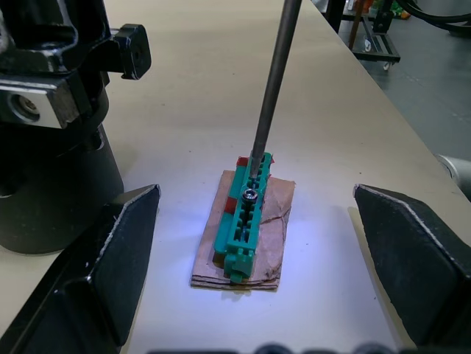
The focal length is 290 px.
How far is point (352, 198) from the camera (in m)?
0.116
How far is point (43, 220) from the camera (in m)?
0.088
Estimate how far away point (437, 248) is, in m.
0.062
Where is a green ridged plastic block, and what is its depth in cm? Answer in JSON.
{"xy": [236, 240], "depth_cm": 8.8}
